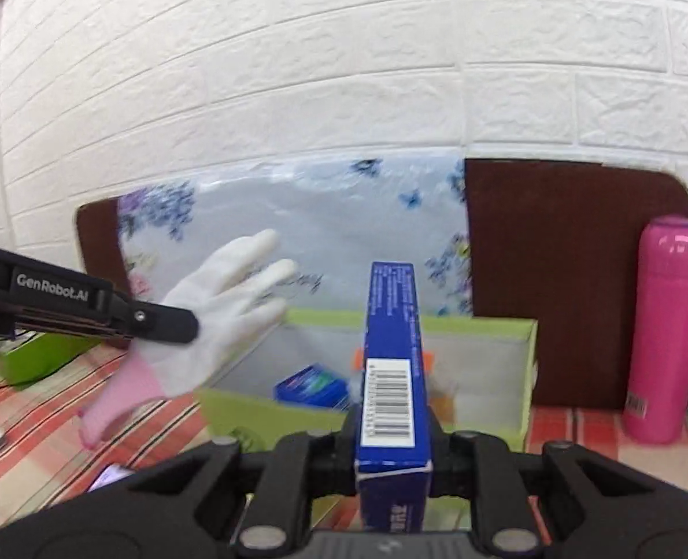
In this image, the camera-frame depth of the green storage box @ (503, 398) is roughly 15.8 inches.
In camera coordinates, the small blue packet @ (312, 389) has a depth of 15.0 inches.
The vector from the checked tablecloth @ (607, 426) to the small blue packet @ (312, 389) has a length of 11.1 inches.
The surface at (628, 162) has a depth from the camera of 12.4 inches.
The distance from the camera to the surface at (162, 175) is 21.4 inches.
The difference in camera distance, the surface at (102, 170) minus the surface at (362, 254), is 6.5 inches.
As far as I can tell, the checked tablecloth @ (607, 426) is 13.1 inches from the camera.
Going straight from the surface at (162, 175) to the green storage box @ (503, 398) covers 20.0 inches.
